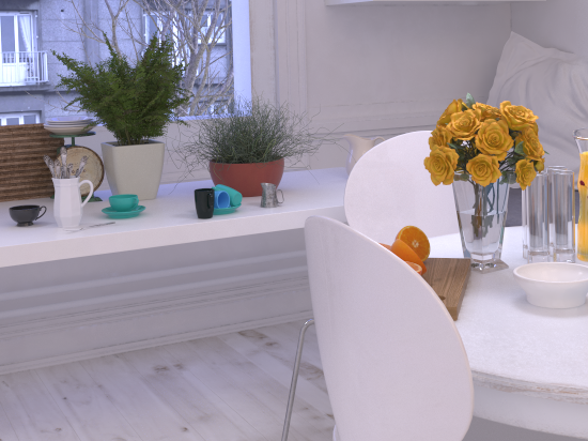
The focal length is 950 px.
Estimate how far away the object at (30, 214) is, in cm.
254.8
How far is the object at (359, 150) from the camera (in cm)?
325.0
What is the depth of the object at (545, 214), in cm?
196.2
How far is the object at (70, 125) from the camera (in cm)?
295.7
